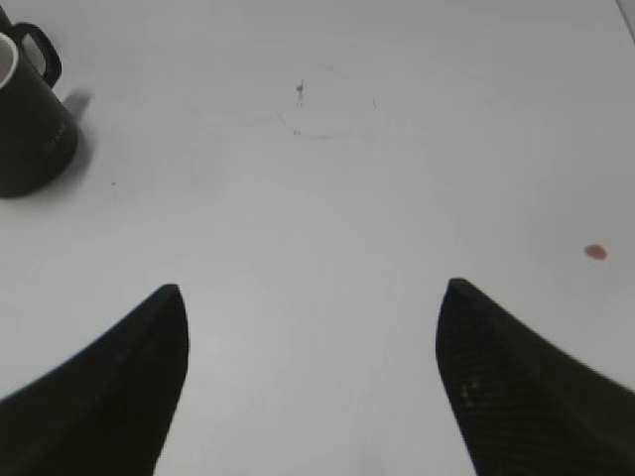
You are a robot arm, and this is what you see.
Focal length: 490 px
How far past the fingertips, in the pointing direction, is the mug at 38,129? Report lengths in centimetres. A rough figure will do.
~25 cm

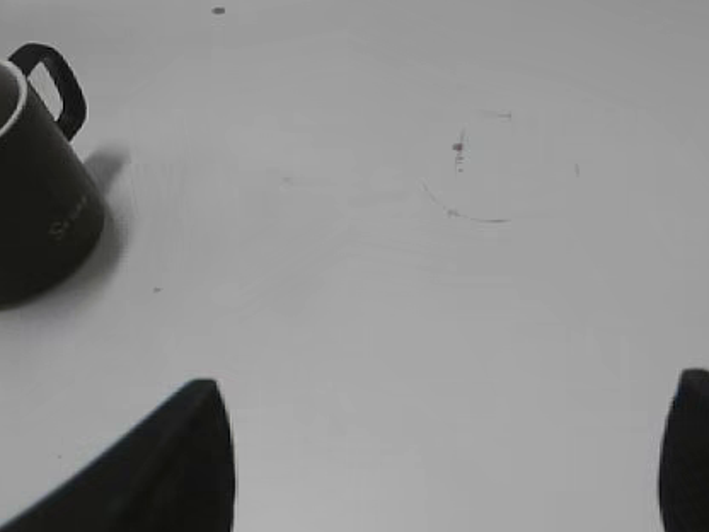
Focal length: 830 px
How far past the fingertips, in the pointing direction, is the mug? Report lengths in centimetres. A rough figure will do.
~24 cm

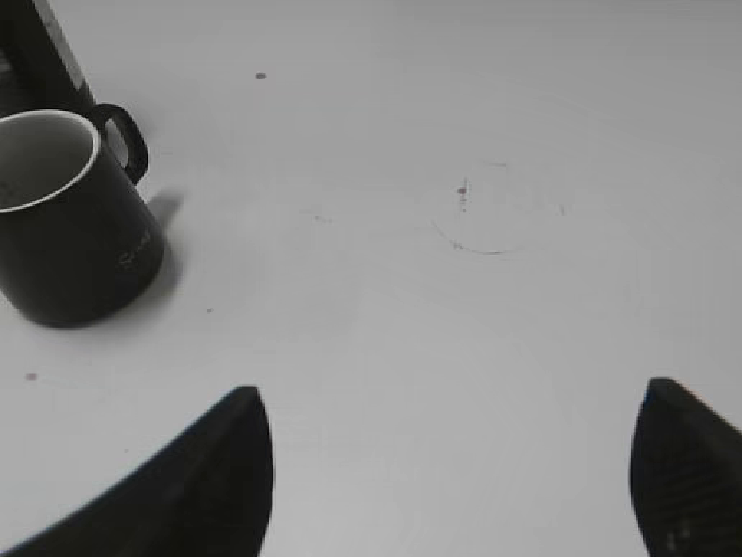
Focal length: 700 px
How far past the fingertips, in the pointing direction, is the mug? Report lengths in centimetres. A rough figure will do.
~24 cm

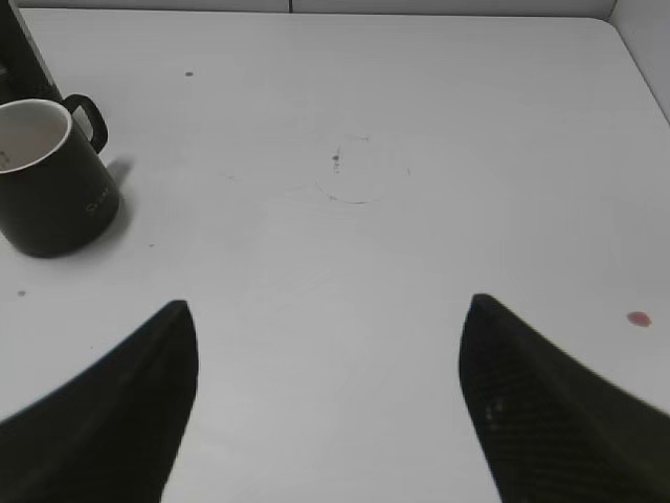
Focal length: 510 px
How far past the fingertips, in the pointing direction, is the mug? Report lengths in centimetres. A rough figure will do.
~25 cm

